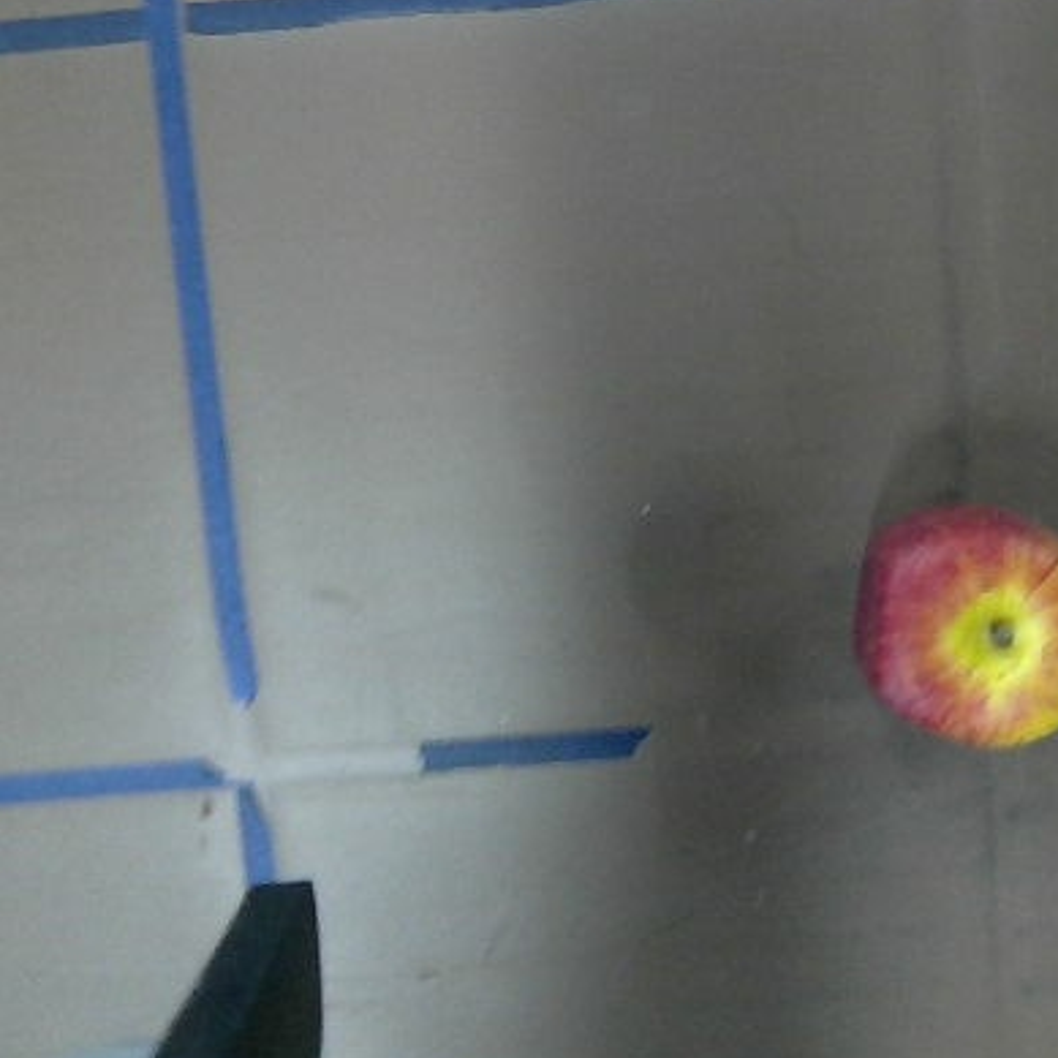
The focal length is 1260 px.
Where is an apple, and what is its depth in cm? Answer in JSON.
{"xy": [977, 616], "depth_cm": 33.6}
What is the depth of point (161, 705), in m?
0.406
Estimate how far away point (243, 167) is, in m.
0.391
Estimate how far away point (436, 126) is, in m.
0.389
